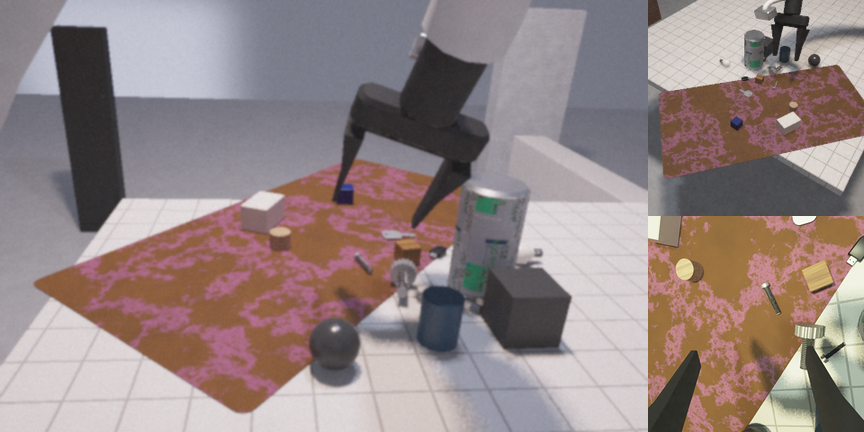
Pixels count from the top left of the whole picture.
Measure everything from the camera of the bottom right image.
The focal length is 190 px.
Moving forward 2.8 cm along where it's aimed, does the hand stay short of the cube near 817,276? Write 1 for yes and 0 for no.
1
Camera frame question: should the TCP go up or down to point at the cylinder near 689,270?
up
What would it take, sideways and vertically, for the arm to point at the cube near 817,276? Report lengths in centimeters.
right by 6.2, up by 3.9
By how much, and which way, is the cylinder near 689,270 off to the side of the gripper? Report lengths in centimeters.
left by 7.8
With depth held fixed, what translation aligns the gripper with the plug near 860,249? Report lengths in centimeters.
right by 10.3, up by 6.1
Which side of the fingers is the bolt near 808,333 on, and how far over? Report lengths in centimeters.
right by 5.4
In this picture, how far from the camera is the cylinder near 689,270? Report lengths in centimeters. Number only.
23.1
How much approach distance remains between the fingertips and the block near 658,229? Report lengths in centimeters. Number only.
13.1
